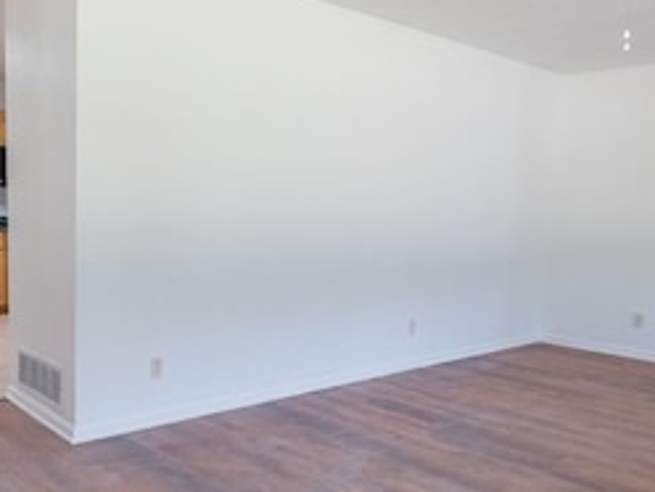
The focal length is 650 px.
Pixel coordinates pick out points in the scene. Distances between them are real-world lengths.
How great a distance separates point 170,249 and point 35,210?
804mm

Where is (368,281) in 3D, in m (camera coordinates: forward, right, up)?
(4.95, 0.25, -0.28)

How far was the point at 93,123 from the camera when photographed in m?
3.19

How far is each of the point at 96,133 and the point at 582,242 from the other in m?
5.09

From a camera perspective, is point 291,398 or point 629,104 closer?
point 291,398

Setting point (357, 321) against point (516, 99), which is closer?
point (357, 321)

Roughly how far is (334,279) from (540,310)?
3212mm

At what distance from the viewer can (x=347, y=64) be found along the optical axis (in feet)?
15.0

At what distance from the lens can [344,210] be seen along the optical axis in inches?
184

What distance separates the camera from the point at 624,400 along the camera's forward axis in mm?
4966

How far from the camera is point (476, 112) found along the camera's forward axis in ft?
19.2

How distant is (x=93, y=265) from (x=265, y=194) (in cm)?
124

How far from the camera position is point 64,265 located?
3256 mm

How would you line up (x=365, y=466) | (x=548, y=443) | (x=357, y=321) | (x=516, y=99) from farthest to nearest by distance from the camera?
(x=516, y=99), (x=357, y=321), (x=548, y=443), (x=365, y=466)

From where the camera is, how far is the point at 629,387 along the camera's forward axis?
5.37m

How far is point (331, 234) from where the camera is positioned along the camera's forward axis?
4.59 meters

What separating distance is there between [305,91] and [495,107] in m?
2.37

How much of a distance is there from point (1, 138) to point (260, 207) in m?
4.12

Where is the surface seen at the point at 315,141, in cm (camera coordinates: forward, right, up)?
(440, -13, 66)

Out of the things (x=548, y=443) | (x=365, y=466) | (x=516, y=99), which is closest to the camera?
(x=365, y=466)

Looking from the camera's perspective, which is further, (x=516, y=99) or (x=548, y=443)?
(x=516, y=99)

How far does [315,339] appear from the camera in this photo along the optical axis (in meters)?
4.57

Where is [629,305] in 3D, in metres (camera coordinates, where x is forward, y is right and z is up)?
(6.57, 2.67, -0.59)
